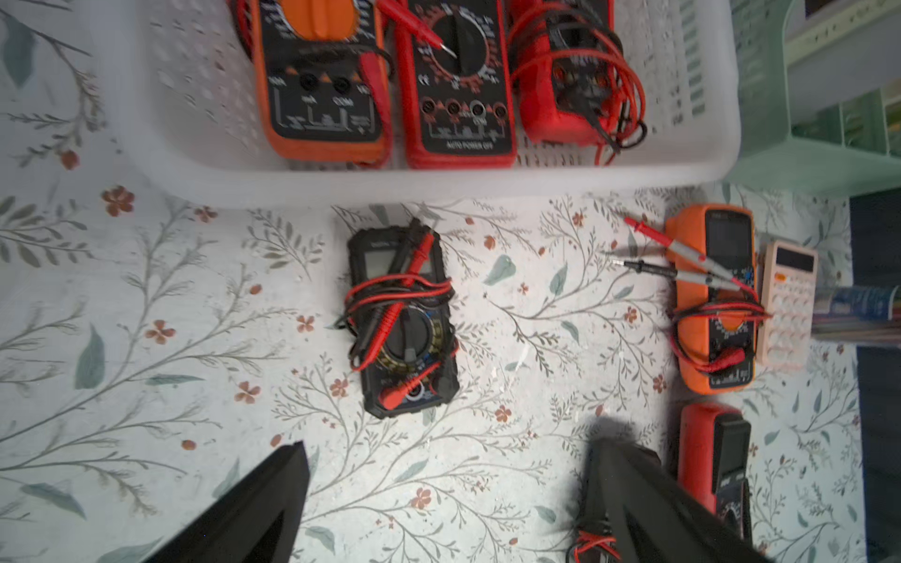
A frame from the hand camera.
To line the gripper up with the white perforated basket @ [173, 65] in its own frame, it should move 7.1 inches to the left and 4.5 inches up.
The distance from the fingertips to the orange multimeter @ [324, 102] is 7.7 inches.
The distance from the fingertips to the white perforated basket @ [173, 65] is 11.0 inches.
